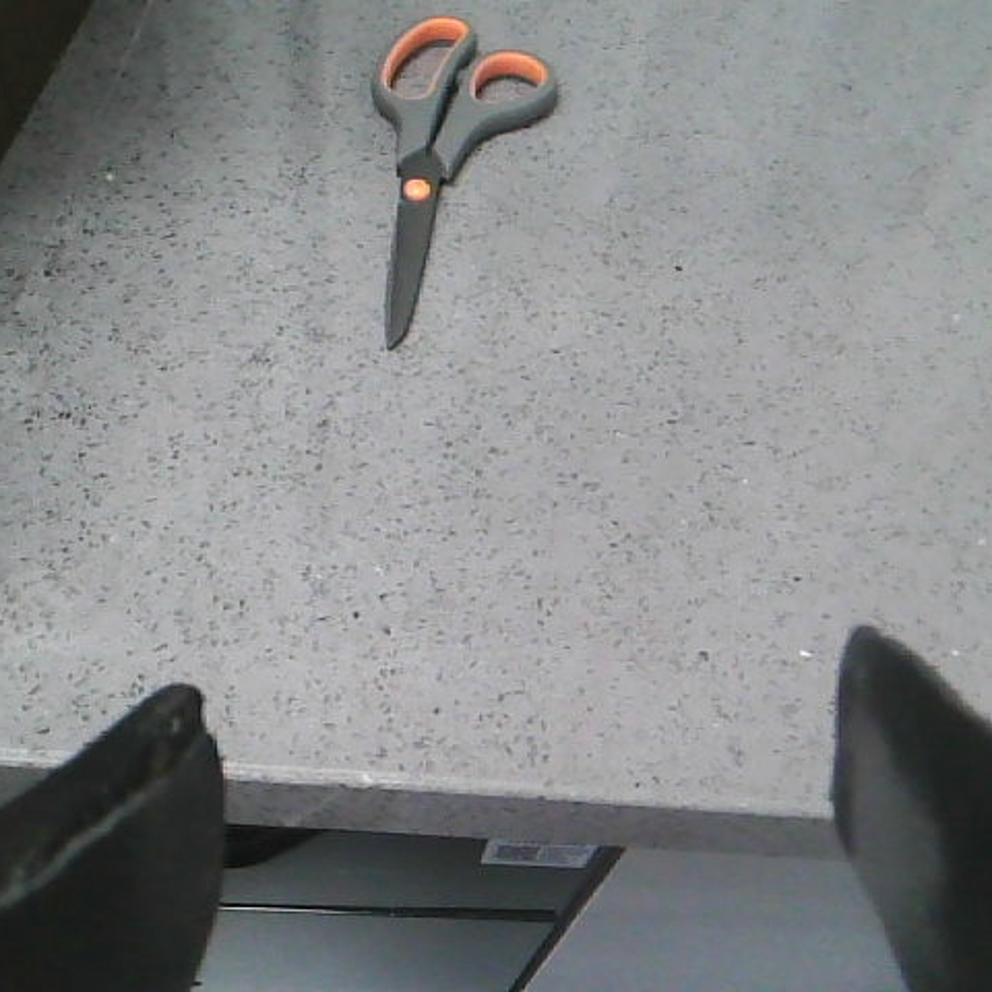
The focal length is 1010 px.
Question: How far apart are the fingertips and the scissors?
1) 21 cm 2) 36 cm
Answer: 2) 36 cm

